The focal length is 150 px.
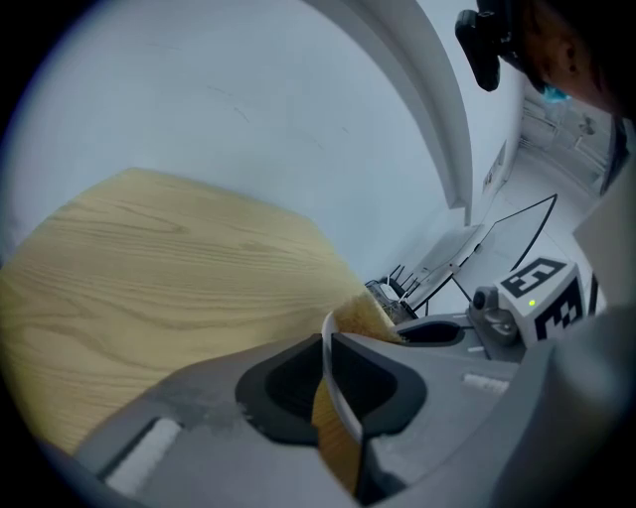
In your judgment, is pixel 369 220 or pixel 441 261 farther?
pixel 441 261

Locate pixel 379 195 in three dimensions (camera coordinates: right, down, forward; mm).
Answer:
(270, -283, 641)

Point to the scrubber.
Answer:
[366, 316]

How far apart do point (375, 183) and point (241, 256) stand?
60.1cm

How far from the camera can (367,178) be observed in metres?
0.55

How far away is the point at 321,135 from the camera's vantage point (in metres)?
0.38

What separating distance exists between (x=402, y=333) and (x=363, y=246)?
75.3cm

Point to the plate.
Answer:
(337, 391)

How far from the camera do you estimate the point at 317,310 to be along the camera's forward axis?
0.20 meters

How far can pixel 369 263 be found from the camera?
40.59 inches

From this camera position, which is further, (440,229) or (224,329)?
(440,229)

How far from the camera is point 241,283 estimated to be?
17.0cm

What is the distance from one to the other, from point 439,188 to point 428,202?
0.440ft

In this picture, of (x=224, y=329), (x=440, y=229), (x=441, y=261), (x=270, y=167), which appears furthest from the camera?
(x=441, y=261)

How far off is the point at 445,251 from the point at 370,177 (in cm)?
164.6

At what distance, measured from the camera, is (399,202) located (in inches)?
29.05

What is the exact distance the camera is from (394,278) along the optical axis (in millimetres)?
1454

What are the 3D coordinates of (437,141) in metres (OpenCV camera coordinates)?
(0.605, -0.601, 0.541)

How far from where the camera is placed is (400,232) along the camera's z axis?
950mm
